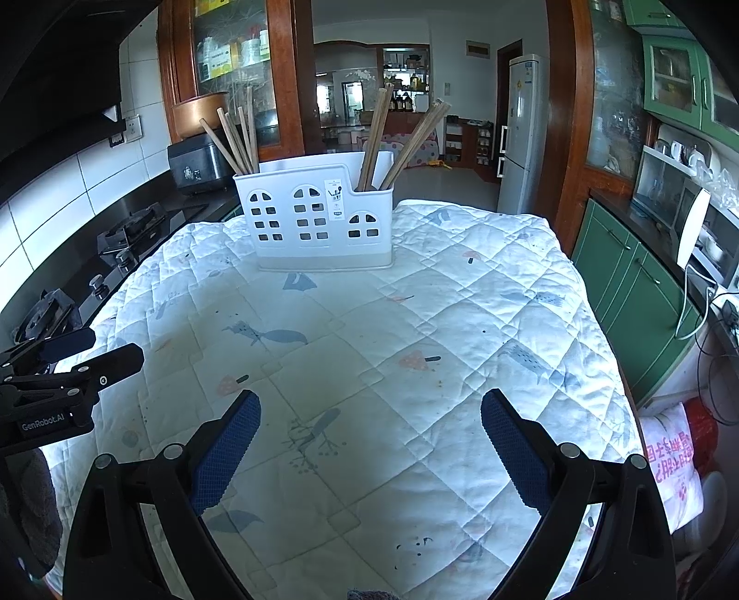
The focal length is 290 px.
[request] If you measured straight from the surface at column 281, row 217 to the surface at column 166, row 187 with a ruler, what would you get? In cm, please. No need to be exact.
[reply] approximately 110 cm
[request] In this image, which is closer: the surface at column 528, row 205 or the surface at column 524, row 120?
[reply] the surface at column 524, row 120
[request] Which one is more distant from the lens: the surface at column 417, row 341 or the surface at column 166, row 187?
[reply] the surface at column 166, row 187
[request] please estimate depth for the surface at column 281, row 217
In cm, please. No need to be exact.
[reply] approximately 33 cm
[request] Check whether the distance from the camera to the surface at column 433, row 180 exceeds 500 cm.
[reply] no
